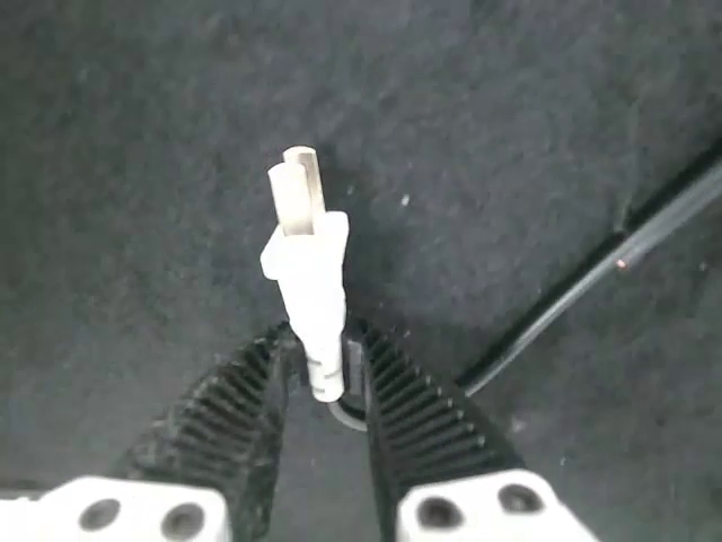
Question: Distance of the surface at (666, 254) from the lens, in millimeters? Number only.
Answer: 111

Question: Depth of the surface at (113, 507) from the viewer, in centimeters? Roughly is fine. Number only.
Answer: 7

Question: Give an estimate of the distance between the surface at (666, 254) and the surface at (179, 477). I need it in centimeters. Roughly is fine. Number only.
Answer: 11

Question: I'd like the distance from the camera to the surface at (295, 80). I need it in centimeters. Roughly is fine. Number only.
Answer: 10

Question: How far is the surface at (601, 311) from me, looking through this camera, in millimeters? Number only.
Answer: 118

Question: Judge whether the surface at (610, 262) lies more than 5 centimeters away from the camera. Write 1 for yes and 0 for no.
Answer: 1

